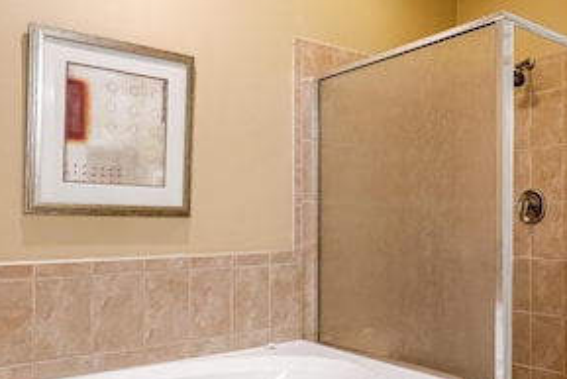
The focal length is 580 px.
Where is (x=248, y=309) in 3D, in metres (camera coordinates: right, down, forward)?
(-0.15, 0.54, 2.60)

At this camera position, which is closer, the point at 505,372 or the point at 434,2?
the point at 505,372

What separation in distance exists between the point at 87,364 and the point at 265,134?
1216mm

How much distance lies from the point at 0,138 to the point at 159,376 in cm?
101

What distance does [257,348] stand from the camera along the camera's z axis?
8.53ft

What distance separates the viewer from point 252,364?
238 centimetres

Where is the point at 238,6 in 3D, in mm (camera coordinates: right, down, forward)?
(-186, -807, 2674)

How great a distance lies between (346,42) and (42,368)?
6.63 ft

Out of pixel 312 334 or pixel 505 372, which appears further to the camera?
pixel 312 334

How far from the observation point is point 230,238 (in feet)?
8.56

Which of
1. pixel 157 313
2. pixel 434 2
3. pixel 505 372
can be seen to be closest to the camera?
pixel 505 372

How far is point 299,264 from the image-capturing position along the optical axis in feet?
9.11

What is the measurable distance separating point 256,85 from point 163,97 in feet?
1.51

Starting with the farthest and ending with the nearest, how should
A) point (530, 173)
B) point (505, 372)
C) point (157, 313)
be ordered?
point (530, 173) > point (157, 313) > point (505, 372)

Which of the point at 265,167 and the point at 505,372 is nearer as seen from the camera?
the point at 505,372

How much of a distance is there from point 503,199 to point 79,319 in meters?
1.59

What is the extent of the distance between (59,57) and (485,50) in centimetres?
153

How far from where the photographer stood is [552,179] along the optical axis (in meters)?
2.82

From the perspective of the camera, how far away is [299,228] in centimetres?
279

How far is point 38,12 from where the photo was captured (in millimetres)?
2221

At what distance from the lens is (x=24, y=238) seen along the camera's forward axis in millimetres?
2170

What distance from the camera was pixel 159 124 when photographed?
242 cm

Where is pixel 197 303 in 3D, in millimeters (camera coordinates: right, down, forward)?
(-346, 477, 2457)
